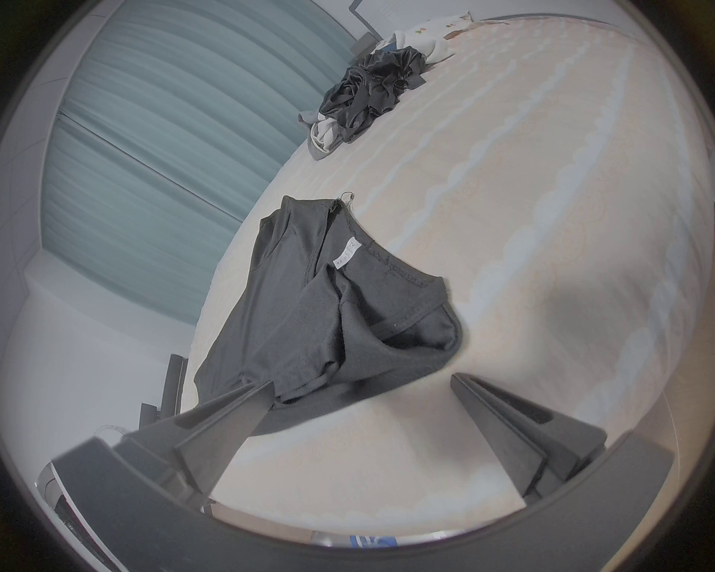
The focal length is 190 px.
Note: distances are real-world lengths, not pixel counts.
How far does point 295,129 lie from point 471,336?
5.517 ft

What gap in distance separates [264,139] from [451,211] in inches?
64.04

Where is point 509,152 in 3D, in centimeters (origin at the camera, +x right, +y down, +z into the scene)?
(11.2, -9.8, 10.0)

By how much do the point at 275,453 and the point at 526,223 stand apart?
263 millimetres

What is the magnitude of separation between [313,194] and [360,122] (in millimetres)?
169

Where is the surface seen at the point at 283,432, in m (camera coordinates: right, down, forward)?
(-0.067, 0.132, 0.142)

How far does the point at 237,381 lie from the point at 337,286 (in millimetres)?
210

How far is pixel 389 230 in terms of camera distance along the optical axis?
0.156 metres

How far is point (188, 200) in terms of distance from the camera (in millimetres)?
1187

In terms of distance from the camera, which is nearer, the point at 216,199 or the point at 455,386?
the point at 455,386

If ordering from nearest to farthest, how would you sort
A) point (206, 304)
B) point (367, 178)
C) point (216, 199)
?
point (367, 178) → point (206, 304) → point (216, 199)

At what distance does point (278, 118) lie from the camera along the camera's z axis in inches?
41.73

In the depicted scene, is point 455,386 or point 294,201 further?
point 294,201

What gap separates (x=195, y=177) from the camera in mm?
1099

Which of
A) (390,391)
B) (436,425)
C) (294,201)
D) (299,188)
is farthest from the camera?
(299,188)

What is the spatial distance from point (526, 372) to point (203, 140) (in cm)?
185.9

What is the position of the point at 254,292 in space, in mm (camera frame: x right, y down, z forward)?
(-178, 10, 310)

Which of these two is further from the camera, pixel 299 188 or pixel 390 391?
pixel 299 188

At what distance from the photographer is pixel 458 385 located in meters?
0.076

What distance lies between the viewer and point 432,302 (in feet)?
0.338

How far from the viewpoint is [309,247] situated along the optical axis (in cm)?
23.4

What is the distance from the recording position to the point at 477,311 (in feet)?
0.289

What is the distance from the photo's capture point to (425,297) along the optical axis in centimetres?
10.8
